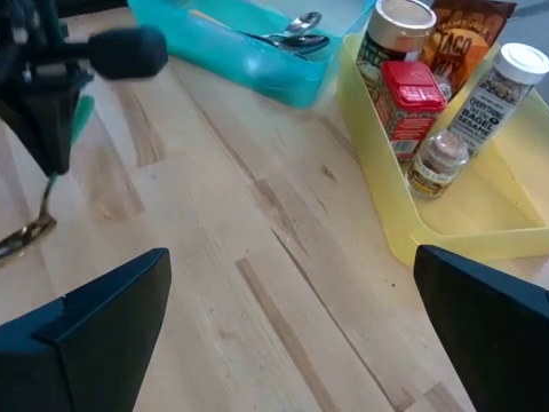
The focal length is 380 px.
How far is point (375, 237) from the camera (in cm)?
33.5
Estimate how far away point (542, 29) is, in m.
2.353
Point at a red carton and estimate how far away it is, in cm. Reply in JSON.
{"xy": [410, 102], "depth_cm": 32.2}
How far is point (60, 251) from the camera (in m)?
0.299
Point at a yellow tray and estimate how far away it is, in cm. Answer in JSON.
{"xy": [532, 200], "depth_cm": 37.7}
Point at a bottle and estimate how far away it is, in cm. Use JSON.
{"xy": [522, 63], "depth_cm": 32.4}
